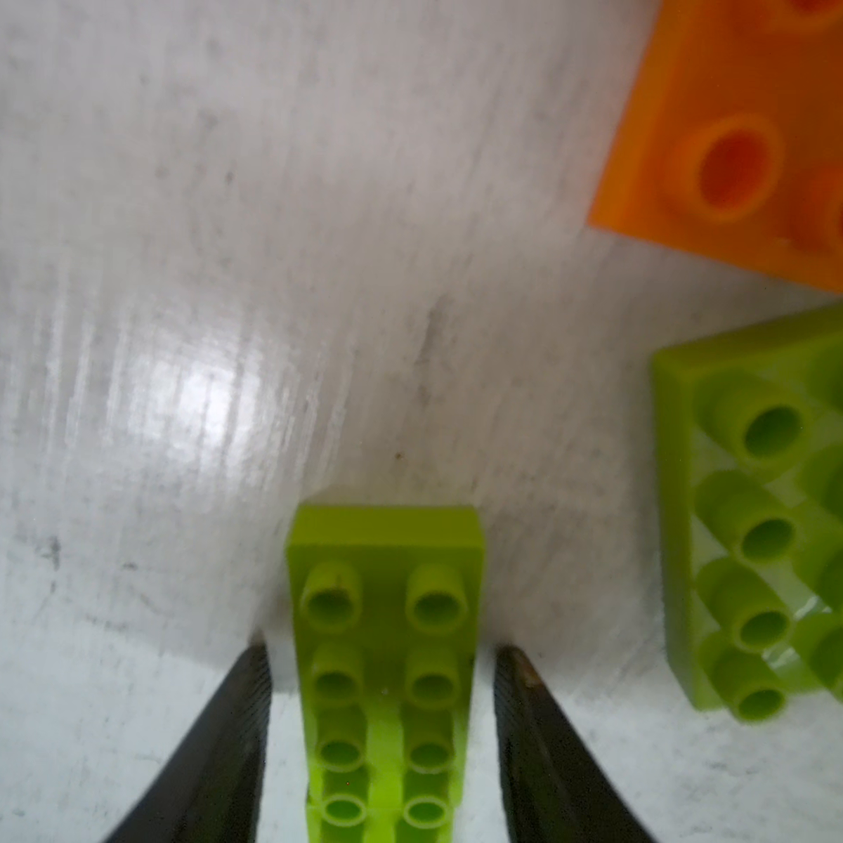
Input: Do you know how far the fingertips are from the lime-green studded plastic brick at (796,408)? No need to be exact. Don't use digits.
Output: Eight centimetres.
